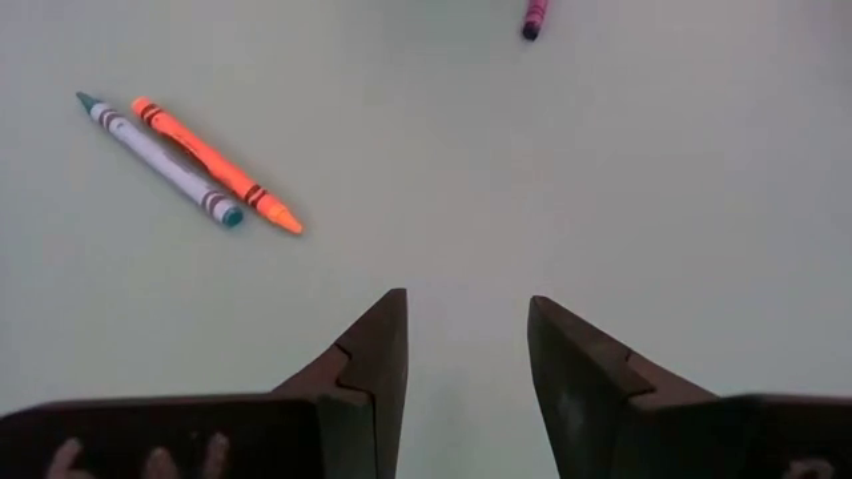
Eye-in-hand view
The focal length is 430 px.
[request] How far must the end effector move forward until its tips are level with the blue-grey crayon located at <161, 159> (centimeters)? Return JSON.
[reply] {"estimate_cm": 7.6}
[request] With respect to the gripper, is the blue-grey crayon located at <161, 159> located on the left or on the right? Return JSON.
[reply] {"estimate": "left"}
